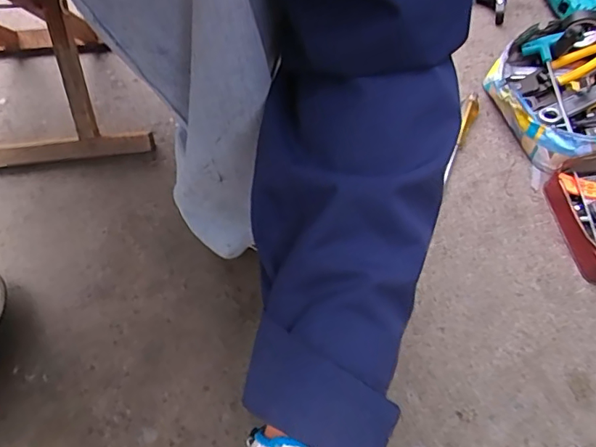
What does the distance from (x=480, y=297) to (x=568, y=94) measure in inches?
13.68

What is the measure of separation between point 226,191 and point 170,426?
0.262 m

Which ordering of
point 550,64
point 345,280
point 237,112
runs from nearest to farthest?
point 345,280, point 237,112, point 550,64

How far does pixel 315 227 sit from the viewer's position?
0.252 meters

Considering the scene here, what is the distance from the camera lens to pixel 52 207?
653 mm

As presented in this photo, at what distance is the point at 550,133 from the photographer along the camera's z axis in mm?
629

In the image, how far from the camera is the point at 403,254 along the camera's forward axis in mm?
257

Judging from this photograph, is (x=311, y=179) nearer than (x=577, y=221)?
Yes

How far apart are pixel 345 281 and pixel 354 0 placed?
0.442ft

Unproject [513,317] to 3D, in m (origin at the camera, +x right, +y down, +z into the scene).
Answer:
(0.250, 0.109, 0.555)

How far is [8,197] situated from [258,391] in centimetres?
55.0

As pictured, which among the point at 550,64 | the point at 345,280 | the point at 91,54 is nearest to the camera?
the point at 345,280

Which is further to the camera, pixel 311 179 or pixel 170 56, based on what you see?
pixel 170 56

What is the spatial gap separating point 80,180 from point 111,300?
0.182 m

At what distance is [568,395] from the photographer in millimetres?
506

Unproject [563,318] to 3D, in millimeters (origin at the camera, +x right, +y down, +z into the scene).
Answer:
(307, 110, 547)

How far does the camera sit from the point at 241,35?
10.86 inches

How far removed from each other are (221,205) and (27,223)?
0.337m

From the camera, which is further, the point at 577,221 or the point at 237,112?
the point at 577,221

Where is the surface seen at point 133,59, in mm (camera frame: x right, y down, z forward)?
(-112, -113, 351)

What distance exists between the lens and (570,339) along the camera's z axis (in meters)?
0.537

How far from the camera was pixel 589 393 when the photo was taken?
50.3cm

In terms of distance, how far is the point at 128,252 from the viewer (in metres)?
0.615
